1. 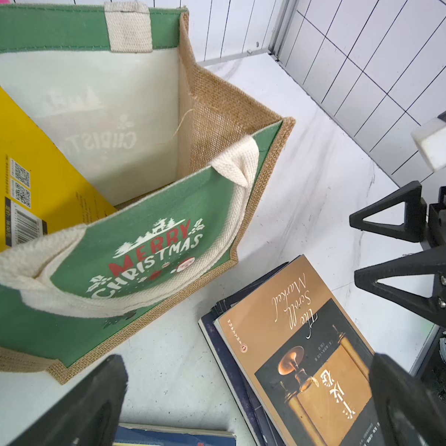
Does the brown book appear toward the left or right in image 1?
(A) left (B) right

(B)

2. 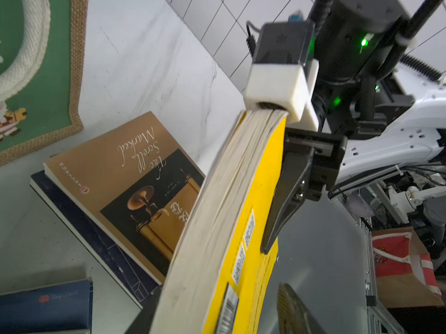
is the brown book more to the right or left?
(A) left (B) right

(A)

